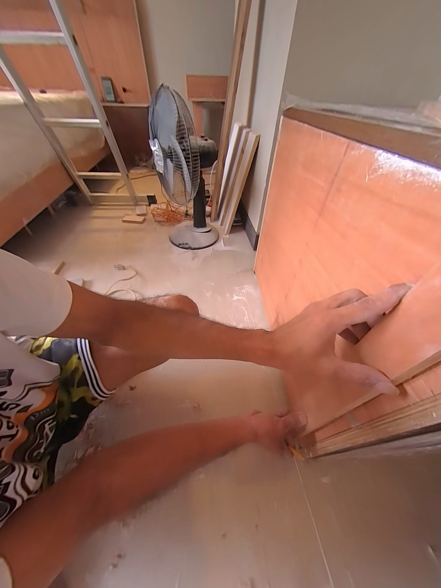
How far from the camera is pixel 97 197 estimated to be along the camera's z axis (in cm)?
141.3

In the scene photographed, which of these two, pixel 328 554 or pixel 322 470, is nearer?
pixel 328 554

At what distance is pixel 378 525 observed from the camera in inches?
15.89

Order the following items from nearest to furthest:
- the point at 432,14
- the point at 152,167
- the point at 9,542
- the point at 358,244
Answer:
the point at 9,542
the point at 358,244
the point at 432,14
the point at 152,167

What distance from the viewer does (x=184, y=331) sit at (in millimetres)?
277

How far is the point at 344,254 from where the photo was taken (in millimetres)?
308

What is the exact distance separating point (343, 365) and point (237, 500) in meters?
0.438

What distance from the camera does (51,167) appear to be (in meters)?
1.050

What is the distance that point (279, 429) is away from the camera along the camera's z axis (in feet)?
1.278

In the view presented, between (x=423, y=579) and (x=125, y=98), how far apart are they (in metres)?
2.959

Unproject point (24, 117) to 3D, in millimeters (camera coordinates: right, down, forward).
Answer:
(-886, -799, 884)

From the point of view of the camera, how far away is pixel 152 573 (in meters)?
0.358

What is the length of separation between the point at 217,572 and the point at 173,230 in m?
1.236

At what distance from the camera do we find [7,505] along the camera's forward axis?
192mm

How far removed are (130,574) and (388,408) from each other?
53.6cm

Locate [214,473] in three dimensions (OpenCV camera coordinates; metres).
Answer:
(-0.014, 0.420, 0.456)

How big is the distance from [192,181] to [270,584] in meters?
1.145

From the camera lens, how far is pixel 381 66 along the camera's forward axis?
2.367 feet

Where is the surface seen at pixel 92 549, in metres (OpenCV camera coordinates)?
(-0.240, 0.477, 0.365)

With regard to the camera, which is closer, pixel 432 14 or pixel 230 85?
pixel 432 14

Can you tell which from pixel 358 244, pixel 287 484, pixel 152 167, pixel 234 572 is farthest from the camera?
pixel 152 167

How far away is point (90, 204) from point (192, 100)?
46.49 inches

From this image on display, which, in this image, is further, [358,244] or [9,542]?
[358,244]
